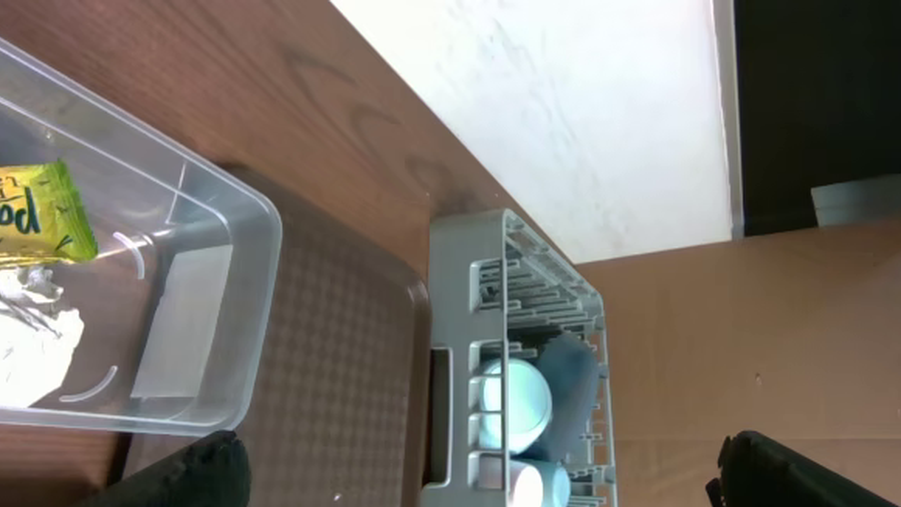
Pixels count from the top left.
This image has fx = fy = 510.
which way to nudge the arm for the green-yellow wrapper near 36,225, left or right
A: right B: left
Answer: B
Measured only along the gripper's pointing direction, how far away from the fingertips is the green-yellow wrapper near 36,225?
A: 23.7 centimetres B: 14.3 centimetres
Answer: B
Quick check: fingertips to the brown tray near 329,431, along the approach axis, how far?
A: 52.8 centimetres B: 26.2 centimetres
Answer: B
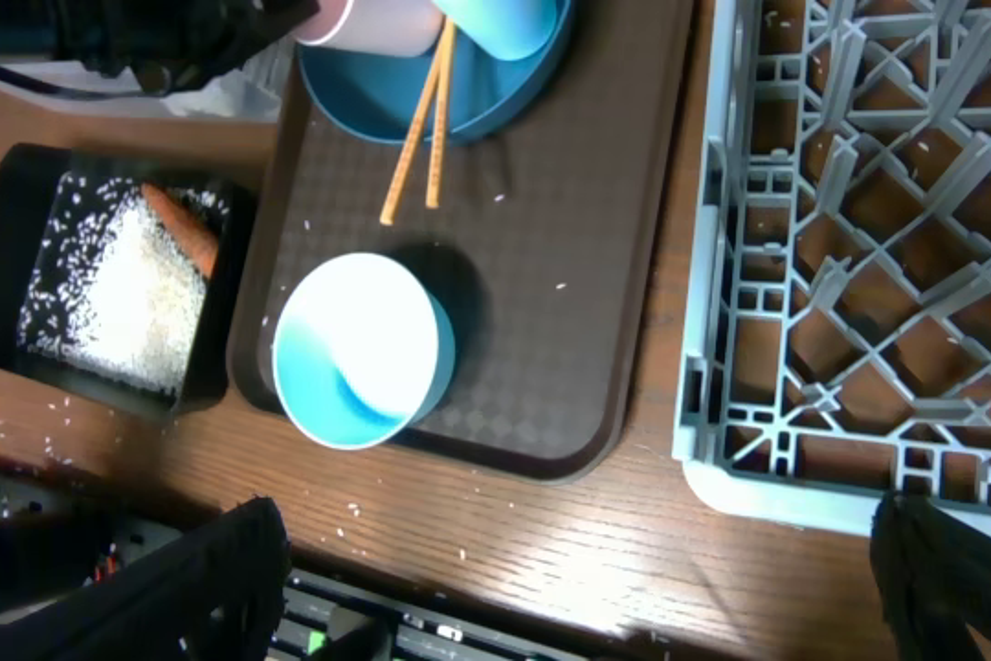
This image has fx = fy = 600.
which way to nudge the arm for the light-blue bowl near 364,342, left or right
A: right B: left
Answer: B
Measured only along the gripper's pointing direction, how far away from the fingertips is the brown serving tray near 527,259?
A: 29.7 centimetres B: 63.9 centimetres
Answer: A
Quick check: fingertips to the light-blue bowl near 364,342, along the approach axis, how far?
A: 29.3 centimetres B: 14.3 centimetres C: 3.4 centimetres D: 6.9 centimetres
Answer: A
